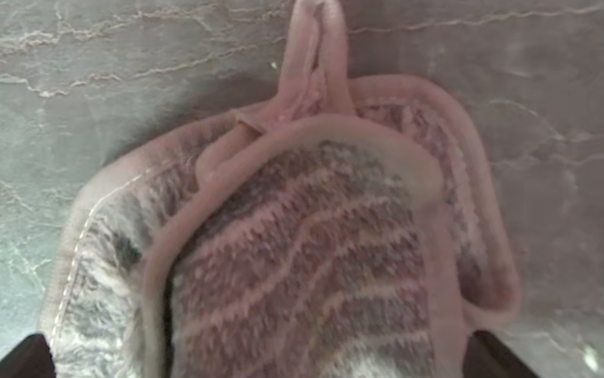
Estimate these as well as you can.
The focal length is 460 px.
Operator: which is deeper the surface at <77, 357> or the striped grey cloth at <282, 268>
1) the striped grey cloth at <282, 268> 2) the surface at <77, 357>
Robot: 2)
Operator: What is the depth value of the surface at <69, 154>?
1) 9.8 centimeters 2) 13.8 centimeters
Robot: 2)
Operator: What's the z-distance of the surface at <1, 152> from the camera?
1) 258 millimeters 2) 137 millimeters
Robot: 2)
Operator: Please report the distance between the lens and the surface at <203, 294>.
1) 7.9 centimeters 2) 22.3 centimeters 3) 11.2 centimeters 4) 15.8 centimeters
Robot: 3)
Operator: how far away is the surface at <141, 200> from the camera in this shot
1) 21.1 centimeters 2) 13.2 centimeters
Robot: 2)
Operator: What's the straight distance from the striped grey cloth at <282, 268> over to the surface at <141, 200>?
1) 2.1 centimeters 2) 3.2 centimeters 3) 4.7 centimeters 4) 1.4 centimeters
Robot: 3)
